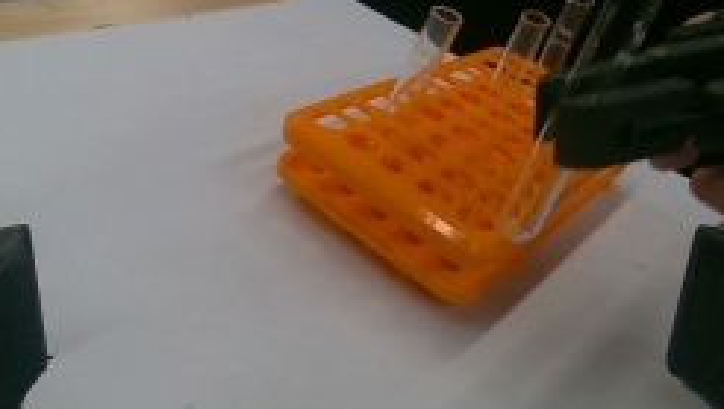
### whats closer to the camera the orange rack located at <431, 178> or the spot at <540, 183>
The spot at <540, 183>

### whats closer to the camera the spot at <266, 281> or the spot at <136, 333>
The spot at <136, 333>

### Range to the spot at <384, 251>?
~310 millimeters

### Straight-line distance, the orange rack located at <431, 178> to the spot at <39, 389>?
~192 millimeters

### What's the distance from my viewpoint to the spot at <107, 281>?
~262 millimeters

